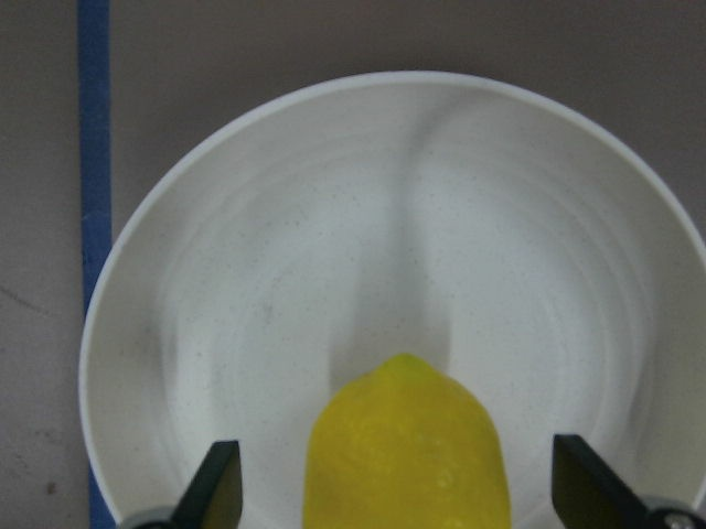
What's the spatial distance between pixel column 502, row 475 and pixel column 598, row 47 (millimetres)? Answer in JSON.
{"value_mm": 131}
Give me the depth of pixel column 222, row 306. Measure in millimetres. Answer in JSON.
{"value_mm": 172}
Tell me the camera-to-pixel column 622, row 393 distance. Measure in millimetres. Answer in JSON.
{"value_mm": 174}
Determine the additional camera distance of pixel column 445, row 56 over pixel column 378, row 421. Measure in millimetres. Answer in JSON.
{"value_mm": 28}
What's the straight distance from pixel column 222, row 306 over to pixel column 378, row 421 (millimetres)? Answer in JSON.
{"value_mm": 69}
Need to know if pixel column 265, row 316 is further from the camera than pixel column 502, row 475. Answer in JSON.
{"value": true}
